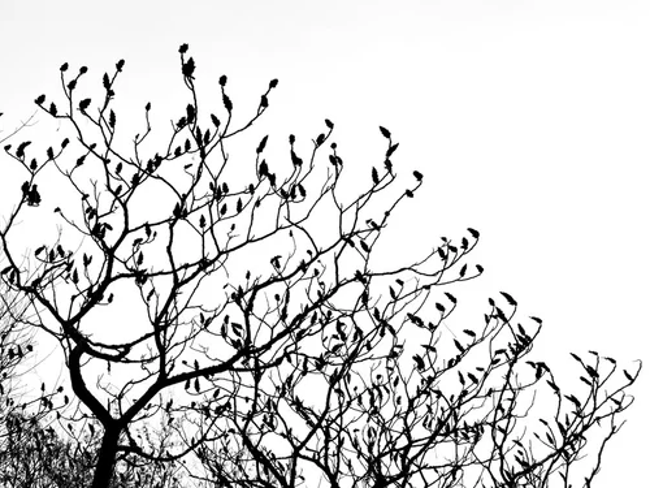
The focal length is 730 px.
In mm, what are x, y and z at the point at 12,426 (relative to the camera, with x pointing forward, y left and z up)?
(8344, 3626, -2111)

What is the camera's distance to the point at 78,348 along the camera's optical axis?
4645 mm

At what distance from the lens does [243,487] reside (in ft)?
16.5

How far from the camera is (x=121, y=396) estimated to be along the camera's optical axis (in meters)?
5.12

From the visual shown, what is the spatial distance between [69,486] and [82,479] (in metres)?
1.08

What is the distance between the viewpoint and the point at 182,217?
479cm

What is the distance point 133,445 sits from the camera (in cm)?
490

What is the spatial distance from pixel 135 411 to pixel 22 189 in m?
1.60

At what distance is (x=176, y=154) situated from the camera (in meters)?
4.79

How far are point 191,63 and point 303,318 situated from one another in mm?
1940

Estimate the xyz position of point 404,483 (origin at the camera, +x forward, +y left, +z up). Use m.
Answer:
(4.96, -0.54, -1.63)

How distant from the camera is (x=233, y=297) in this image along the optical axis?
17.1 feet

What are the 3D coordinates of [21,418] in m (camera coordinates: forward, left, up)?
(8.11, 3.42, -1.96)

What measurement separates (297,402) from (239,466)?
2.23 feet

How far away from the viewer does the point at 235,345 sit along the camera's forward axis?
520 centimetres

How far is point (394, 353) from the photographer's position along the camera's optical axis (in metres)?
5.48
